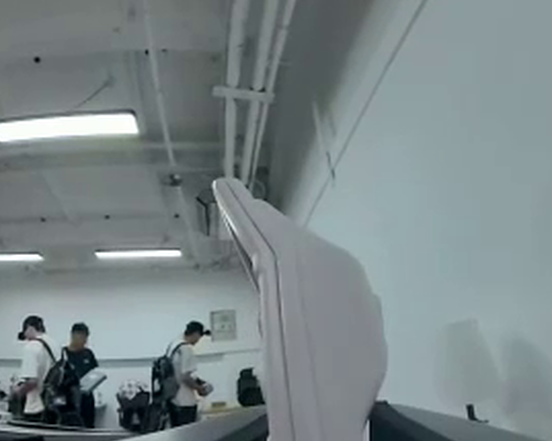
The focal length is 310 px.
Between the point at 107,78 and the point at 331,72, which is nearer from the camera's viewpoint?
the point at 331,72

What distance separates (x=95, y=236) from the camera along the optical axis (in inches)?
181.90

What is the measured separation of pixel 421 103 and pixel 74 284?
18.343ft

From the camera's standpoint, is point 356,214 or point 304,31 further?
point 304,31

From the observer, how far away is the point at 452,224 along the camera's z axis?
2.541ft

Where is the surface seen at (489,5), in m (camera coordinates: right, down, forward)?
(0.528, -0.595, 0.612)

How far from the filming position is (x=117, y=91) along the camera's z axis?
9.428 ft

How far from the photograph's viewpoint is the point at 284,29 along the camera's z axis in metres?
1.590

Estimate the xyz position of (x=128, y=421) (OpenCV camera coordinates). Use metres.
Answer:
(-2.314, 2.877, 4.014)

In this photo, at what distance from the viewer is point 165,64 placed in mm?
2683

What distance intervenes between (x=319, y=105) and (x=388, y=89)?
3.269 feet

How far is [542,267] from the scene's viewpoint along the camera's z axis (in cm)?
47.5

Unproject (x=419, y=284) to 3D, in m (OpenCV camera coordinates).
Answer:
(0.462, 0.207, 0.917)

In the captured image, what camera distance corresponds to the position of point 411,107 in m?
1.000

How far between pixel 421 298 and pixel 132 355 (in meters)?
4.820

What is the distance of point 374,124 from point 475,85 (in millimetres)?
609

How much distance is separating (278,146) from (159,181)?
1.573 meters

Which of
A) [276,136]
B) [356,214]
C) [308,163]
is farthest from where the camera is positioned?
[276,136]

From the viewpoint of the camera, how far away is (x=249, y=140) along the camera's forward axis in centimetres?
242.5

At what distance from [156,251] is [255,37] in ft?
12.108

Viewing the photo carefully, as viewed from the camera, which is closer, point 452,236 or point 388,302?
point 452,236

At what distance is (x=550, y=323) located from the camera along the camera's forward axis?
440 millimetres

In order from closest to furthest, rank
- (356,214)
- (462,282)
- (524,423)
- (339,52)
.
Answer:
1. (524,423)
2. (462,282)
3. (356,214)
4. (339,52)
